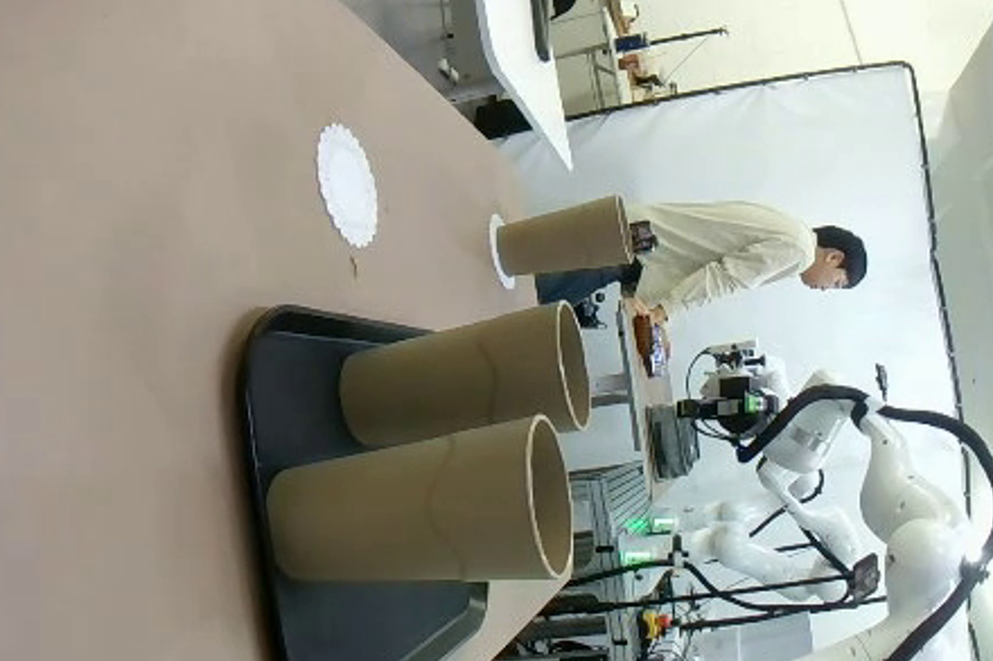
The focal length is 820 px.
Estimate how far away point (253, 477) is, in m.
0.42
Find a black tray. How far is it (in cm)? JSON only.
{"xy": [353, 644], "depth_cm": 50.8}
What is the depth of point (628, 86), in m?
3.78
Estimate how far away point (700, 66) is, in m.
3.72
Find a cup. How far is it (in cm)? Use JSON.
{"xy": [468, 504], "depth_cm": 38.4}
